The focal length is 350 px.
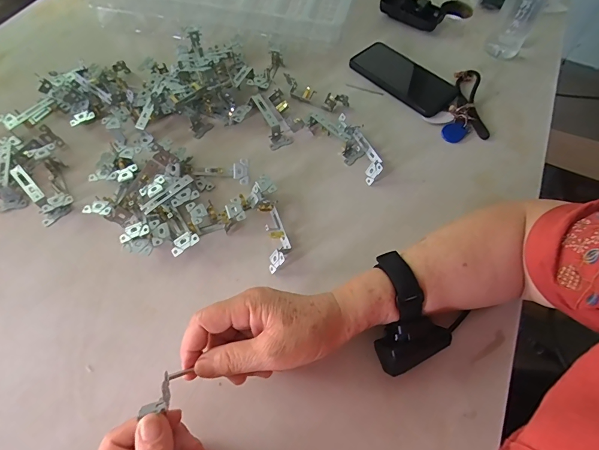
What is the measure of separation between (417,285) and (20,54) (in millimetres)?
712

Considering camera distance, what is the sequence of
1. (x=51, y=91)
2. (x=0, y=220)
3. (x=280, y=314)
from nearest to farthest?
(x=280, y=314) → (x=0, y=220) → (x=51, y=91)

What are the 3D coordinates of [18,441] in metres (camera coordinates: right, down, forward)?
(-0.256, 0.198, 0.325)

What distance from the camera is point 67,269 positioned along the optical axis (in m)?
0.41

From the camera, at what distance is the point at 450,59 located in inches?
23.74

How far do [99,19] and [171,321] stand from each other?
1.857 feet

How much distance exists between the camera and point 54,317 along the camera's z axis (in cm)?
38.2

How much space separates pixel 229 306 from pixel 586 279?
11.31 inches

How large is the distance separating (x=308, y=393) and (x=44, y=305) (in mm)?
302

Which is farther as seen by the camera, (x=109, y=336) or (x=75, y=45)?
(x=75, y=45)

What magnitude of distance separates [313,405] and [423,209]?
267 millimetres

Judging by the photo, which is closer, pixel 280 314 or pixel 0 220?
pixel 280 314

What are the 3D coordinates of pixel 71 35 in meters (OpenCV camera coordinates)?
(-0.390, -0.326, 0.610)

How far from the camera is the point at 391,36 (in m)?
0.59

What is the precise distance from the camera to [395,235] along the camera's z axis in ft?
1.41

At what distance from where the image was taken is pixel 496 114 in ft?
1.70

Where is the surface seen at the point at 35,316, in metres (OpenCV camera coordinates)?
(-0.284, 0.098, 0.383)

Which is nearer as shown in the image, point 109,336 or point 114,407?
point 114,407

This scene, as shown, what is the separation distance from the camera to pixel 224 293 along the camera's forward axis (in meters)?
0.39

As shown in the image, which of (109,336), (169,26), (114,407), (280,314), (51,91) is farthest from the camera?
(169,26)

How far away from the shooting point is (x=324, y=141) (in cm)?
49.8

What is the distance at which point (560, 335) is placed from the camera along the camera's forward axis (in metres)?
0.39

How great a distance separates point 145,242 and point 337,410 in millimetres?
269
